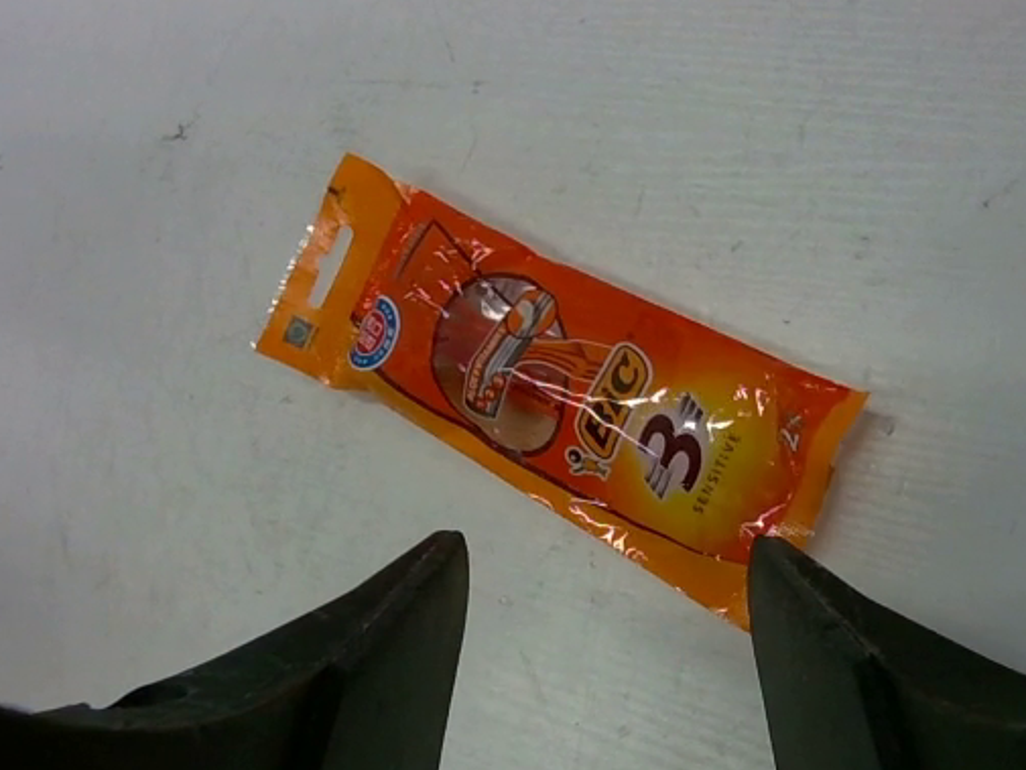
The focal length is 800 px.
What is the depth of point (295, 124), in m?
0.307
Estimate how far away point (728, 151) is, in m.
0.248
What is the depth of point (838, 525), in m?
0.223
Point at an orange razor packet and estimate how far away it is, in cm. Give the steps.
Position in the image: (667, 435)
Edge pixels: (512, 482), (605, 283)
Span in the image = sqrt((605 - 512)^2 + (482 - 283)^2) = 220 px
True span: about 6.6 cm
Distance = focal length * true span / span in the image = 800 * 6.6 / 220 = 24.0 cm
